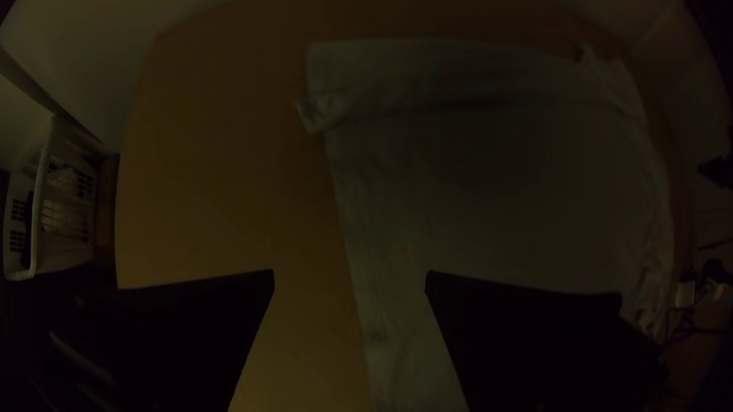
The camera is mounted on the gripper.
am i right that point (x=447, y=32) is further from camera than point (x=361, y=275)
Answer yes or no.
Yes
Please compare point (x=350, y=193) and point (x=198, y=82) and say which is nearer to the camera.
Point (x=350, y=193)
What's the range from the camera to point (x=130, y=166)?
23.8 cm
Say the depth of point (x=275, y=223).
21.9 cm
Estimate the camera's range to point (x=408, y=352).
19.2 cm
